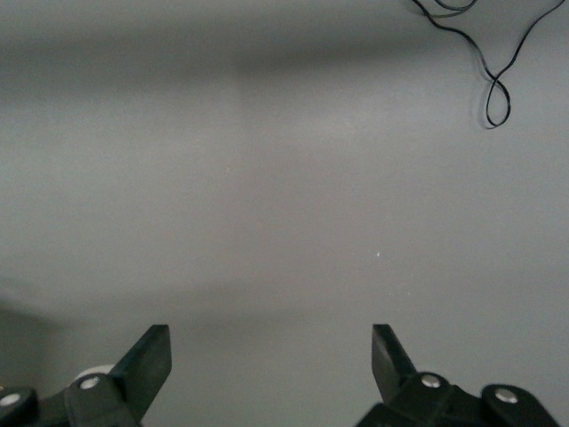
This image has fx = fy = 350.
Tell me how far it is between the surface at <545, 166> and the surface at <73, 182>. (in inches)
30.7
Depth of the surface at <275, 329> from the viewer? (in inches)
23.6
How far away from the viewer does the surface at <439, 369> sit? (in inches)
23.8
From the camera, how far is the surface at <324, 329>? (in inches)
23.5
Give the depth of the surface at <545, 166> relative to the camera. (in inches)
22.0
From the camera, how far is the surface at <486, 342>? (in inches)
23.5
